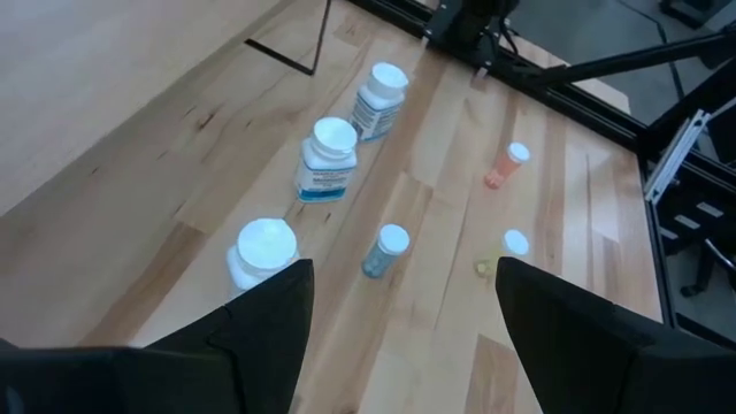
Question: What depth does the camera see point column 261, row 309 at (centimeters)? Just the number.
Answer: 7.3

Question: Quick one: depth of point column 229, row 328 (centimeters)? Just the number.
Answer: 6.5

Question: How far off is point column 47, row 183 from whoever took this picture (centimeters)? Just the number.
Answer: 16.6

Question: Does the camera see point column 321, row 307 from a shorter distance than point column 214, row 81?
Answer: yes

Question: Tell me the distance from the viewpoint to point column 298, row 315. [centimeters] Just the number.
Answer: 8.9

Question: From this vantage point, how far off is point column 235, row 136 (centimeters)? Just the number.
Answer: 39.8

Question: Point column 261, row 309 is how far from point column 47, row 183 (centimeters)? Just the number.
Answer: 15.9

